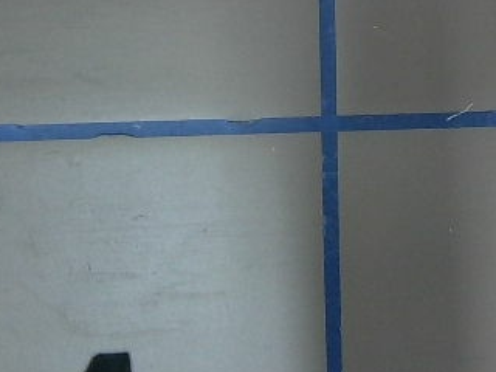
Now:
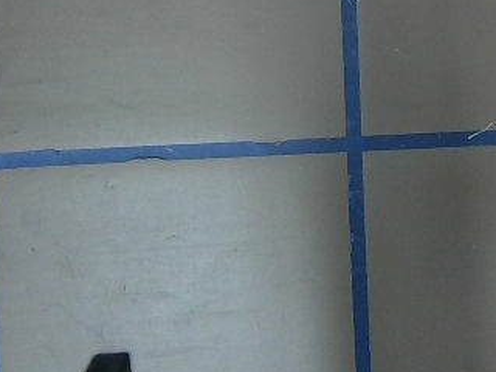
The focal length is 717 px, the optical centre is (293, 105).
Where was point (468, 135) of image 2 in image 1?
[447, 117]
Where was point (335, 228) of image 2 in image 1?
[308, 210]
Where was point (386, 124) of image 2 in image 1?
[363, 104]
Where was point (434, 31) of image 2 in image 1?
[414, 8]
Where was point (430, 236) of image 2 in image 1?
[405, 219]
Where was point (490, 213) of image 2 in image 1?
[467, 197]
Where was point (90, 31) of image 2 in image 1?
[56, 2]
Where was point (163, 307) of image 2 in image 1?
[129, 288]
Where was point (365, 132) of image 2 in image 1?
[340, 111]
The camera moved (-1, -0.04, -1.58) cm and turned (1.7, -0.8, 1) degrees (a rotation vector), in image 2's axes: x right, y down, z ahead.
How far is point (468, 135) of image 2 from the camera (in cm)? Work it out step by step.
Same point in image 1: (447, 117)
Lens distortion: small
Corrected for the turn = (447, 117) rotated by (-1.7, 0.8, -1) degrees = (458, 136)
Disparity in x = 458 - 468 = -10 px
Pixels from centre = 458 - 293 = 165 px
Depth = (focal length · move right - pixels from centre · move ahead) / disparity = (717 · (-1) - 165 · (-1.58)) / (-10) = (-717 - (-260.7)) / (-10) = -456.3 / (-10) = 45.6 cm
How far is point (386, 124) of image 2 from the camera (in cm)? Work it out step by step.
Same point in image 1: (363, 104)
Lens distortion: small
Corrected for the turn = (363, 104) rotated by (-1.7, 0.8, -1) degrees = (373, 124)
Disparity in x = 373 - 386 = -13 px
Pixels from centre = 373 - 293 = 80 px
Depth = (focal length · move right - pixels from centre · move ahead) / disparity = (717 · (-1) - 80 · (-1.58)) / (-13) = (-717 - (-126.4)) / (-13) = -590.6 / (-13) = 45.4 cm
